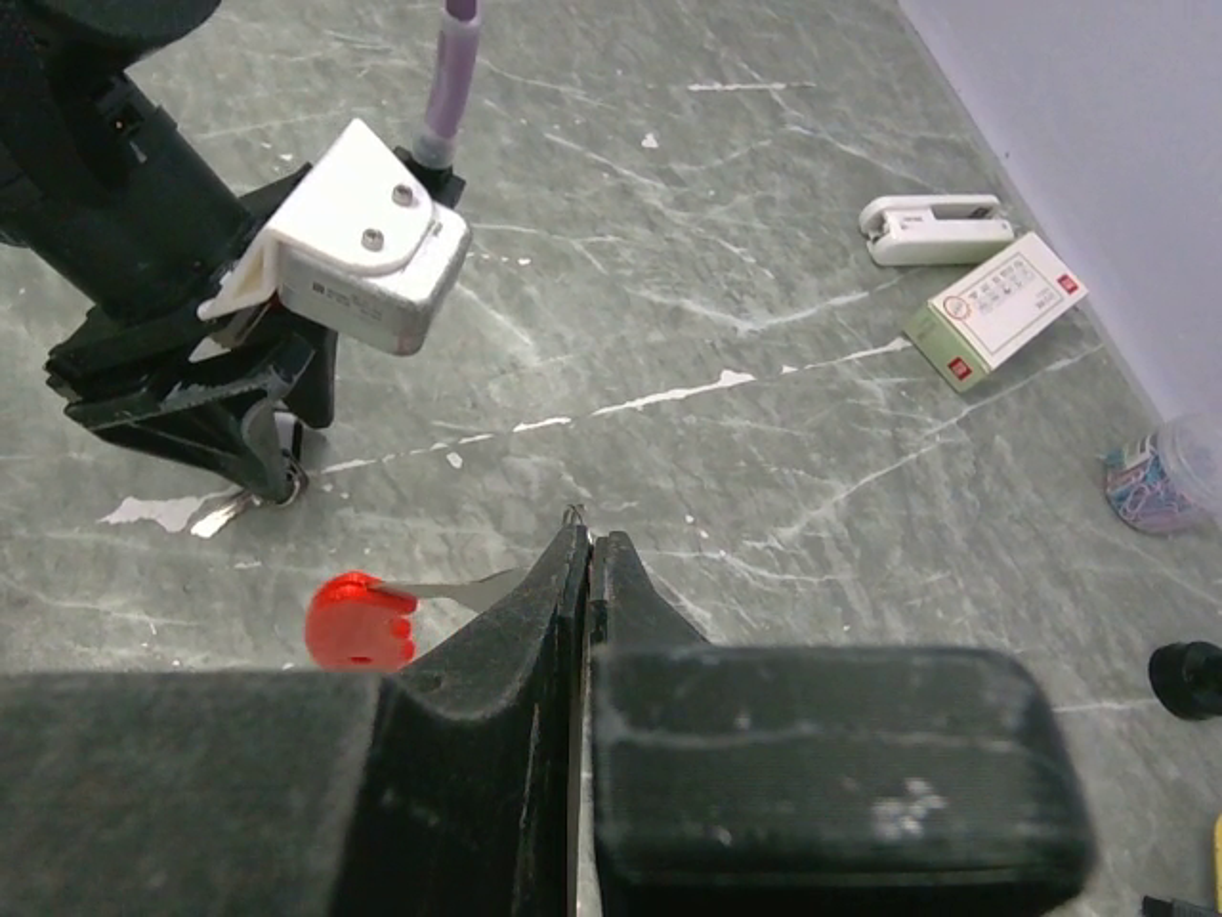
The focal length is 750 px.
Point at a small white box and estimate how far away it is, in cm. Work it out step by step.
Location: (982, 319)
Opposite edges: (968, 275), (1024, 345)
Span in the image = sqrt((1024 - 968)**2 + (345 - 275)**2) = 90 px
Physical span ~ 5.4 cm
Depth = focal length * physical span / span in the image = 750 * 5.4 / 90 = 45.0 cm
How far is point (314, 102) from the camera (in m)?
0.438
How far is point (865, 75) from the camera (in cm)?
57.7
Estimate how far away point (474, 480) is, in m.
0.368
